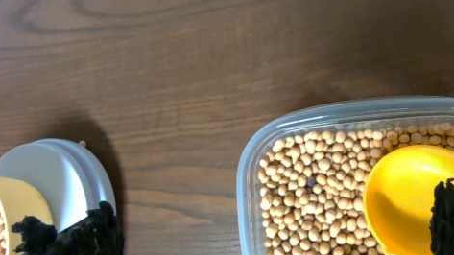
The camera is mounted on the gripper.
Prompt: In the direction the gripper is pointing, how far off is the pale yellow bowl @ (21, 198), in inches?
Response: That'd be 4.8in.

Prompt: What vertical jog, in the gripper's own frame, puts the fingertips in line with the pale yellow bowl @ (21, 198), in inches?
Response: Shift 3.6in down.

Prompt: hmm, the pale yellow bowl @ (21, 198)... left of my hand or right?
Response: I'd say left.

